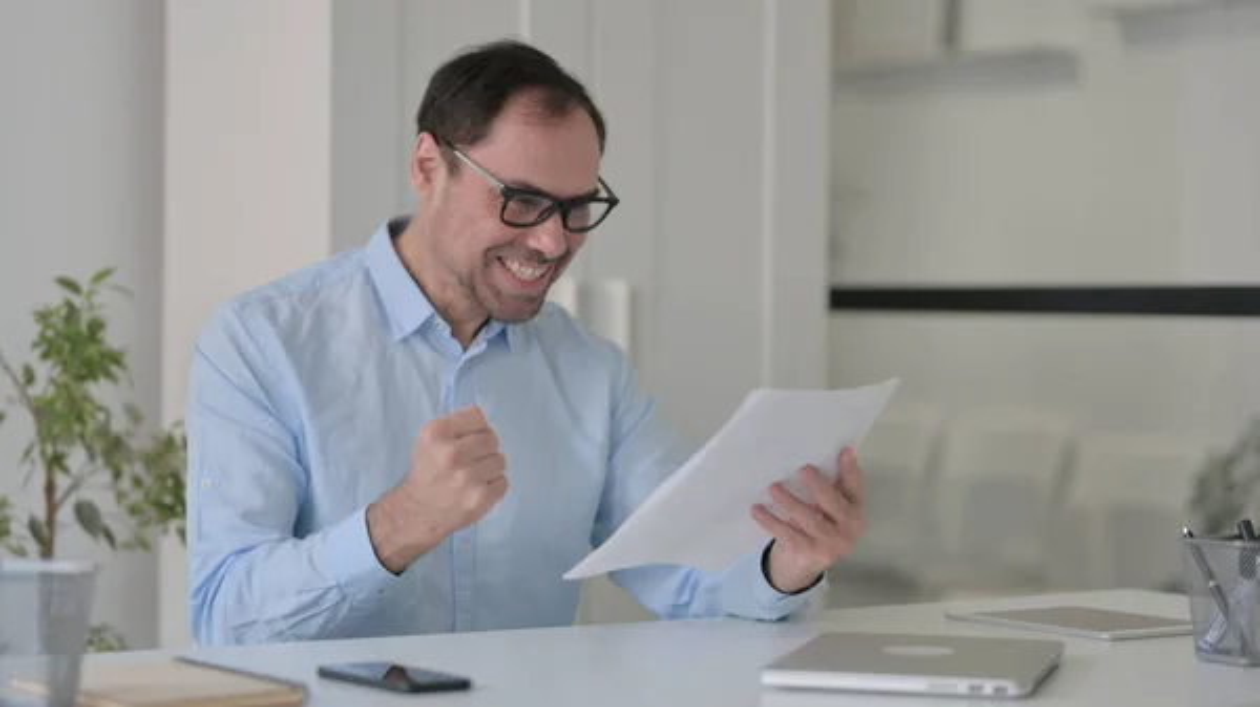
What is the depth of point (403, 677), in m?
2.870
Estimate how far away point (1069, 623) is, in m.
3.463
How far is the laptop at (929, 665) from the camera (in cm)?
295.0
